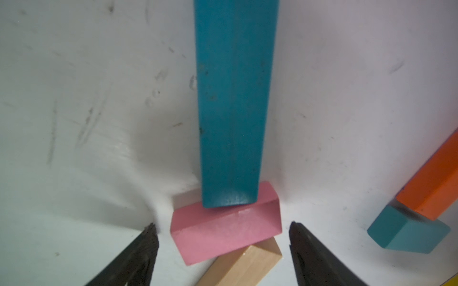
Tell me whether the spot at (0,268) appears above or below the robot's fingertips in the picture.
Below
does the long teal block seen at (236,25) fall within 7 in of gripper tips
Yes
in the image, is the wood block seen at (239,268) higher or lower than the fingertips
Lower
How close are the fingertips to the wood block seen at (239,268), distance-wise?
0.028 m
